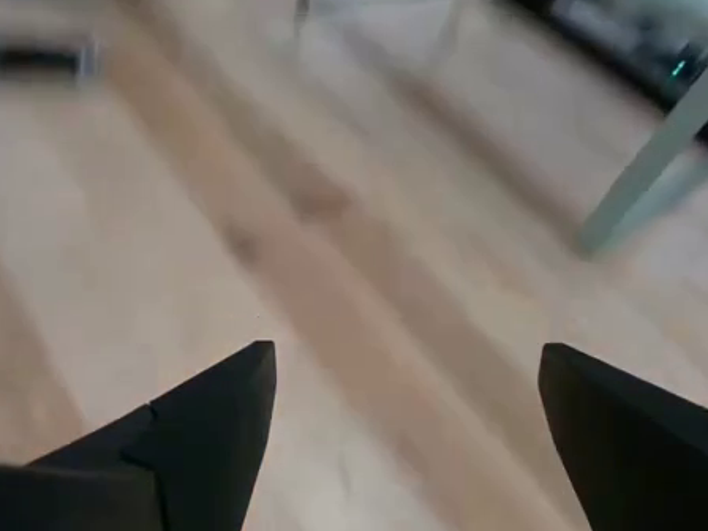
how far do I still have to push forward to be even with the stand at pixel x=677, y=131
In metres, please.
0.160 m.

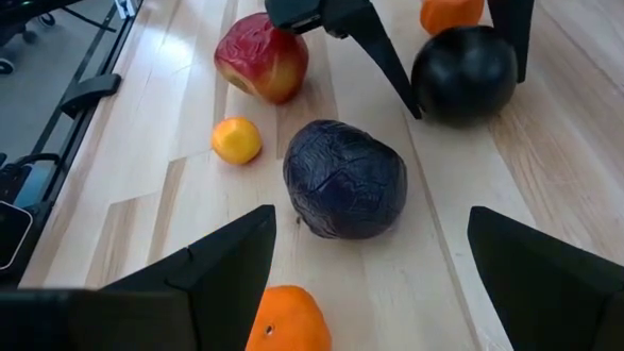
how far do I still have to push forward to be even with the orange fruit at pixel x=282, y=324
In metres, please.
0.013 m.

